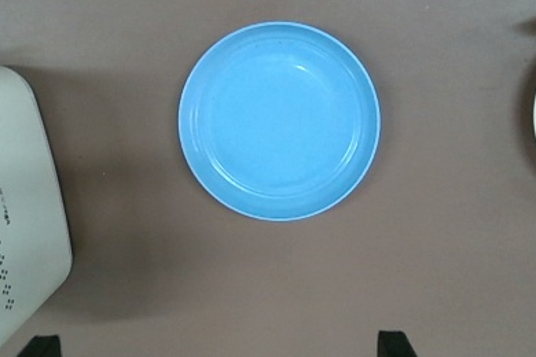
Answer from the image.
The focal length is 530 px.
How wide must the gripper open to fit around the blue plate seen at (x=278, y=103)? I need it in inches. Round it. 8 in.
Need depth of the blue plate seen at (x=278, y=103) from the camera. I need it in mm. 538 mm.
